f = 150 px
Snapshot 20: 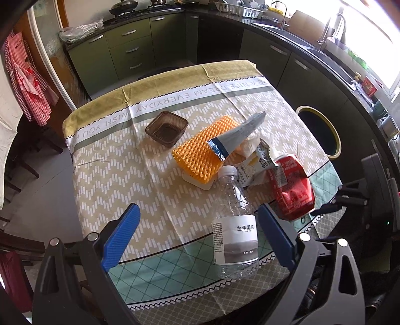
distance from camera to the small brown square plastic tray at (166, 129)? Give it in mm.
322
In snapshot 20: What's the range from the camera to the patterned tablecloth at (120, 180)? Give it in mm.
268
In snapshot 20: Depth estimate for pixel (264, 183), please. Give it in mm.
275
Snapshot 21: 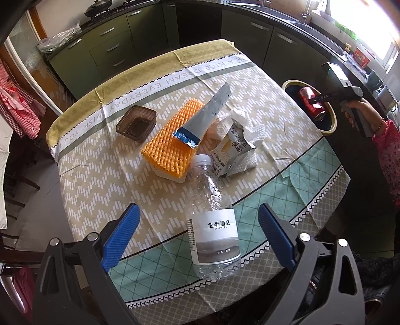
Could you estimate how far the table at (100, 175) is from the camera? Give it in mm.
257
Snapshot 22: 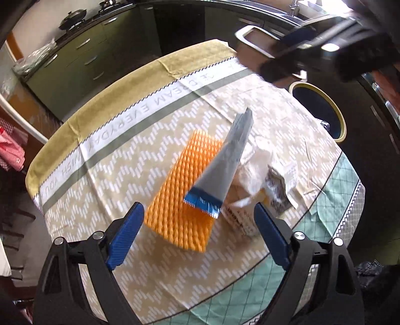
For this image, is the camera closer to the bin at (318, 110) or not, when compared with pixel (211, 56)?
No
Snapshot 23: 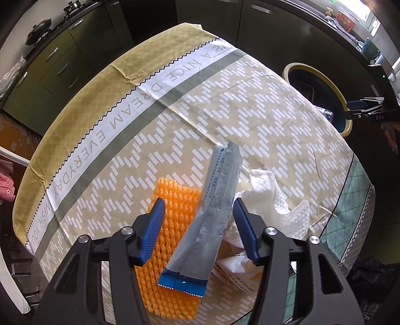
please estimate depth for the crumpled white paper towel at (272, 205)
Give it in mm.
133
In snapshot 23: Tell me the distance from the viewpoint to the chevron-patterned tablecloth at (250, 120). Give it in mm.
187
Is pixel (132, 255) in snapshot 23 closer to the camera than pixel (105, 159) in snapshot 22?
Yes
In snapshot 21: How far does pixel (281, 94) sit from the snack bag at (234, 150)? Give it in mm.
251
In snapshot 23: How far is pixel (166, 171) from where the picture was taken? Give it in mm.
172
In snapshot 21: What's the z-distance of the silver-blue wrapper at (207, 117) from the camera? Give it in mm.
224
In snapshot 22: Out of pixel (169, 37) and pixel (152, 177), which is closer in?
pixel (152, 177)
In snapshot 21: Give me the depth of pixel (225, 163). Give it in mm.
220
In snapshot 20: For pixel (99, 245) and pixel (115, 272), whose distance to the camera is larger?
pixel (115, 272)
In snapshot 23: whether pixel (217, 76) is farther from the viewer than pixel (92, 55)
No
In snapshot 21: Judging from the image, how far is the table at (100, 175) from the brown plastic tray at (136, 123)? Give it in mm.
129
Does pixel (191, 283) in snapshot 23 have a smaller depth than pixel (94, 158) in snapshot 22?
Yes
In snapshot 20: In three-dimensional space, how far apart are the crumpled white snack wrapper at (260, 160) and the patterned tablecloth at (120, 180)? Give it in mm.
256
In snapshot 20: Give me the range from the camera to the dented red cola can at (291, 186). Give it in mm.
216
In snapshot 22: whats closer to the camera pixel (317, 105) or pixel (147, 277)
pixel (147, 277)
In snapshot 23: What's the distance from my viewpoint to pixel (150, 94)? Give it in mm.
203
